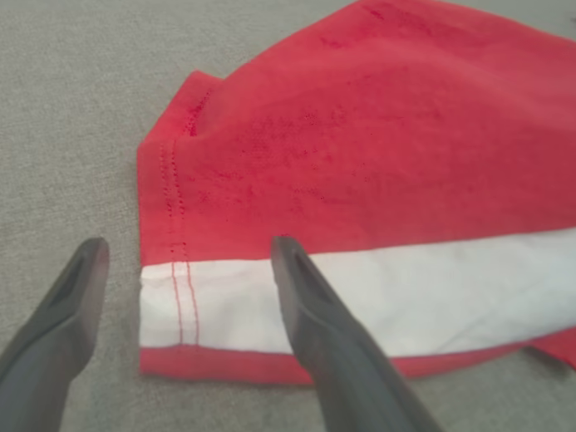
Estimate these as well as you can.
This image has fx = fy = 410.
Q1. what depth is the spot at pixel (560, 141) at
A1. About 15.2 cm.

Q2. How much distance separates the camera from the spot at pixel (327, 30)?
A2. About 17.5 cm.

Q3. depth check: the spot at pixel (257, 89) beyond the spot at pixel (249, 36)? Reply YES or NO.
A3. NO.

Q4. Could you figure out which of the spot at pixel (395, 350) and the garment at (414, 144) is farther away?
A4. The garment at (414, 144).

